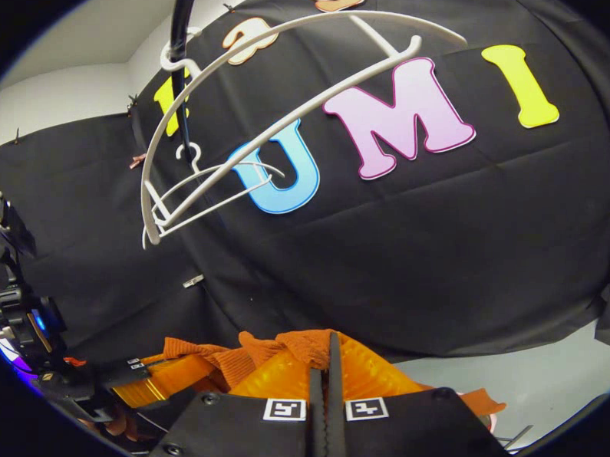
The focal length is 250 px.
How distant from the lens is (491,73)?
0.37 m

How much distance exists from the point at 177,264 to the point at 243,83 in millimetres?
885

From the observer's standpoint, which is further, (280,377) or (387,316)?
(387,316)

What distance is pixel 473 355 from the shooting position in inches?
28.98

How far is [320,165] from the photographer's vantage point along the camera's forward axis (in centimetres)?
65.6

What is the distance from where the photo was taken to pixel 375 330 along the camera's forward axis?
0.82 metres

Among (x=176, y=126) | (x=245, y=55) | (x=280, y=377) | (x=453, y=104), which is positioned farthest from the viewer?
(x=176, y=126)

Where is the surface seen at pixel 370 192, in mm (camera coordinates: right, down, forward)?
(172, -107, 630)

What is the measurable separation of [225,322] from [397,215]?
94.3cm

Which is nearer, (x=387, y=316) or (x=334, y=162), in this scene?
(x=334, y=162)

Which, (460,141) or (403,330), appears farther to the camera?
(403,330)

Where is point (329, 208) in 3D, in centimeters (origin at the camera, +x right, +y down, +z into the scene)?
(7.0, -6.3, 69.5)

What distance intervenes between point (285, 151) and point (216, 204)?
0.39m

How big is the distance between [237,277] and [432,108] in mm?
959

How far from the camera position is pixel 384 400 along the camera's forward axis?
0.213ft

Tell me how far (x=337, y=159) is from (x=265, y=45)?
0.55 m

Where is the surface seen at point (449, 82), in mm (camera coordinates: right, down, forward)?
(354, -416, 433)

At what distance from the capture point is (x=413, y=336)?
0.78m

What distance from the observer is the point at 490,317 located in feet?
2.04

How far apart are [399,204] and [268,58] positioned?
26.93 inches

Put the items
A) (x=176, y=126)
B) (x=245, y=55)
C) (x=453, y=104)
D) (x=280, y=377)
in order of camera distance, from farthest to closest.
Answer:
(x=176, y=126) → (x=245, y=55) → (x=453, y=104) → (x=280, y=377)

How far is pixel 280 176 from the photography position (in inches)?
28.37

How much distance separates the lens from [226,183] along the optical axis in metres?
0.85
